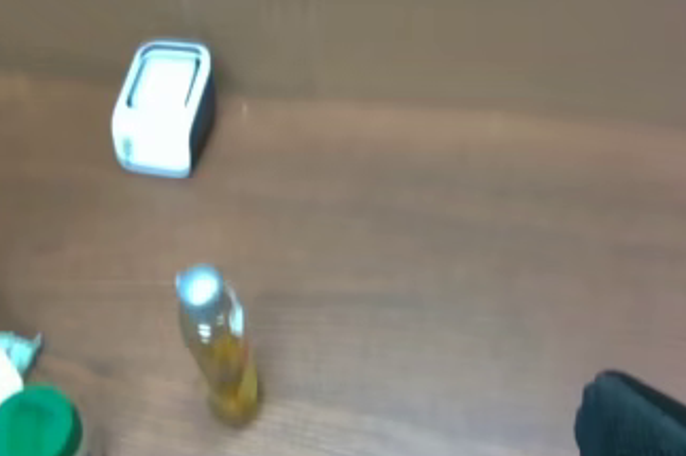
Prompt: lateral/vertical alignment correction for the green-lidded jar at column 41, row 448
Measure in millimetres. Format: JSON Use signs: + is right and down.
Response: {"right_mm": -147, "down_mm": 314}

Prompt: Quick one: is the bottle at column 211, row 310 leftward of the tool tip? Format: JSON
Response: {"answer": true}

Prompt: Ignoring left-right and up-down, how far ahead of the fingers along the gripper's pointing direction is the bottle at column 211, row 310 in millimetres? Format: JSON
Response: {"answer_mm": 297}

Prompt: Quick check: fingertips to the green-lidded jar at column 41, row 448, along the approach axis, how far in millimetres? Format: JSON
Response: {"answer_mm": 272}

